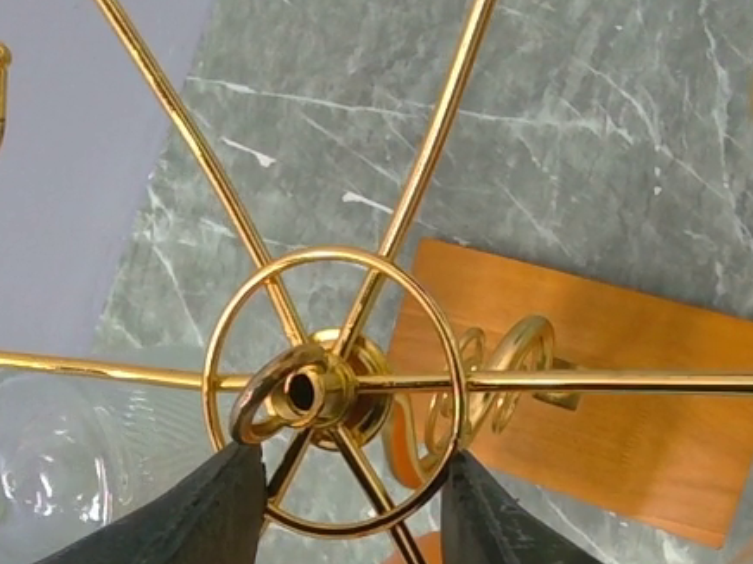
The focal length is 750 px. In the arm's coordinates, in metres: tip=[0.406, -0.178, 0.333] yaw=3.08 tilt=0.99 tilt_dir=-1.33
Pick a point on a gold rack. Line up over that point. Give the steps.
Gold rack: at (323, 392)
Spot straight below the gripper: (585, 420)
Offset right in the image ≈ 0.003 m
Offset up in the image ≈ 0.013 m
Image right, in the arm's axes = (cos(yaw), sin(yaw)) = (cos(3.08), sin(3.08)) = (-0.998, 0.062)
Image up, in the arm's axes = (-sin(yaw), cos(yaw)) = (-0.062, -0.998)
Move = offset right · image right + offset up · image up = 0.003 · (-0.998, 0.062) + 0.013 · (-0.062, -0.998) = (-0.004, -0.013) m
New position = tip + move = (0.406, -0.178) + (-0.004, -0.013) = (0.402, -0.191) m
Distance to move = √((-0.004)² + (-0.013)²) = 0.014 m
Lined up to begin with (within 0.02 m)? 0.014 < 0.02, so yes
